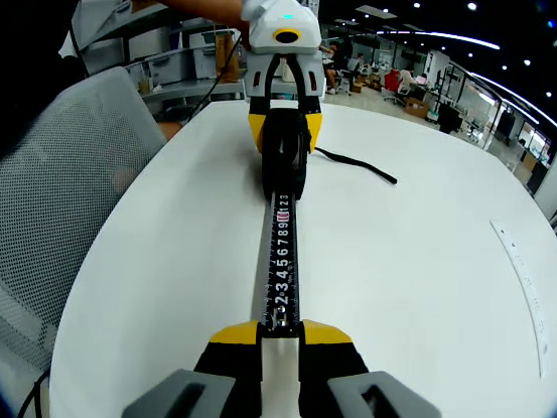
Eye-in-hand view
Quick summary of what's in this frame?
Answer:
Two yellow-tipped grippers face each other over a white table in an office or lab, with a partly extended black tape measure between them.
In this picture, how far from the camera is the case at <285, 154>, in metres? Leave out the unit.
Answer:
0.193
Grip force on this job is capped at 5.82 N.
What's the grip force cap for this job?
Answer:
The grip force cap is 5.82 N.
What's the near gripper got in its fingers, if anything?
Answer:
It's at the free end of the black tape measure's blade.
Identify whichever of the spot at <421, 83> and the blade at <282, 265> lies farther from the camera.
Answer:
spot at <421, 83>
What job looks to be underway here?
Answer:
Pulling out a tape measure
